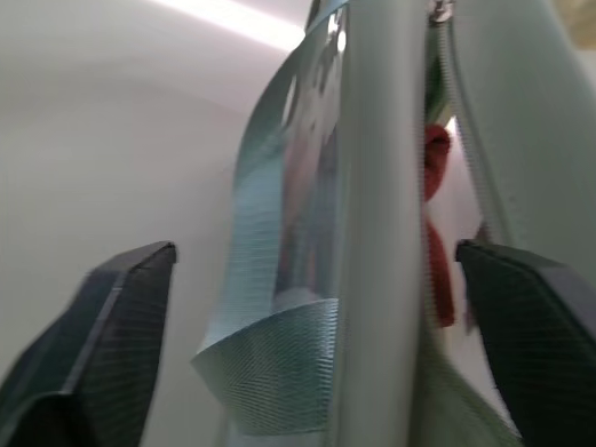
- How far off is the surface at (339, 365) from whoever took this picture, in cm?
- 9 centimetres
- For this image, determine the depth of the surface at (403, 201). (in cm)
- 9 centimetres
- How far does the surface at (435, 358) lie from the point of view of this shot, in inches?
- 3 inches
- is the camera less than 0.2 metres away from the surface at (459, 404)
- yep
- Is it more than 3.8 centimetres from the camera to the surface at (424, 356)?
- yep
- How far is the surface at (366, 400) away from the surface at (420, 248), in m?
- 0.03 metres
